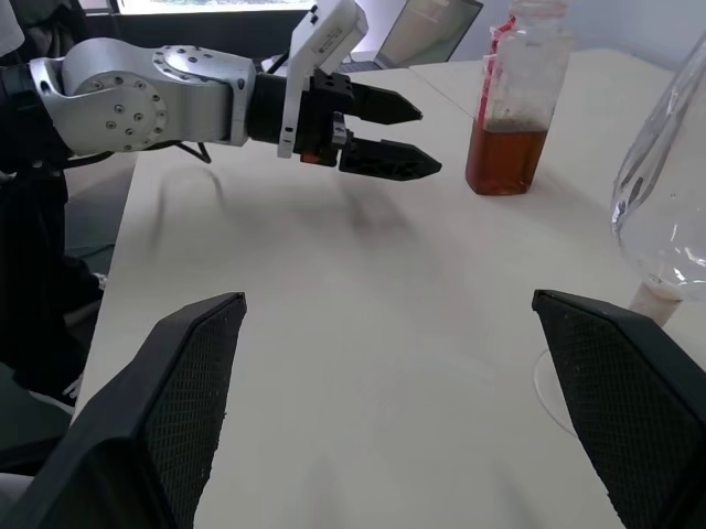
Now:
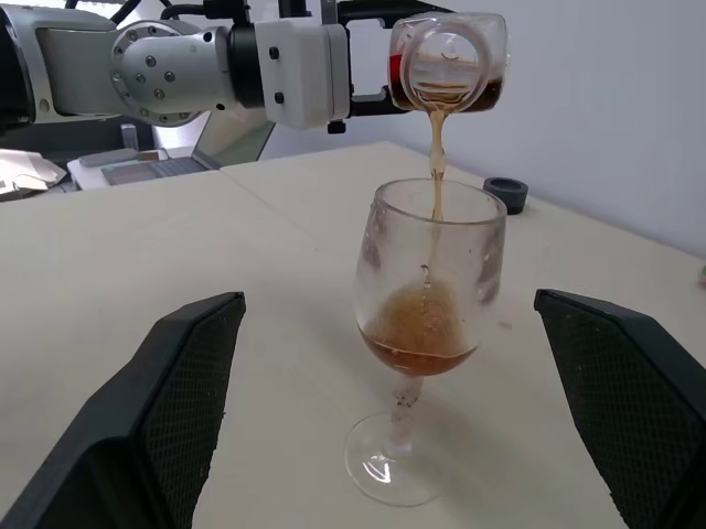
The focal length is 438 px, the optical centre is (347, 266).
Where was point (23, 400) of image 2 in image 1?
[225, 258]
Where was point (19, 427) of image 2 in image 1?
[221, 279]
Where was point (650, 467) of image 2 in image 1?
on the gripper
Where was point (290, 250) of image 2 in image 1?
hidden
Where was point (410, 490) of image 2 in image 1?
hidden
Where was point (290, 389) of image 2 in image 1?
[478, 300]
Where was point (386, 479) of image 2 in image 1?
hidden
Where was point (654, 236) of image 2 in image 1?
out of view
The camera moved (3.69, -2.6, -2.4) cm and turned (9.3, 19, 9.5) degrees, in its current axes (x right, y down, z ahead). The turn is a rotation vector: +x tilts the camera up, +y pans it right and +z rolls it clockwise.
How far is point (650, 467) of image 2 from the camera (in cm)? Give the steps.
Same point in image 1: it moves with the camera, so can't triangulate
Depth by eye ≈ 6.5 cm
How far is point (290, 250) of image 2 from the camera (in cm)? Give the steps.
Same point in image 1: hidden, so can't triangulate
Depth by eye ≈ 49.3 cm
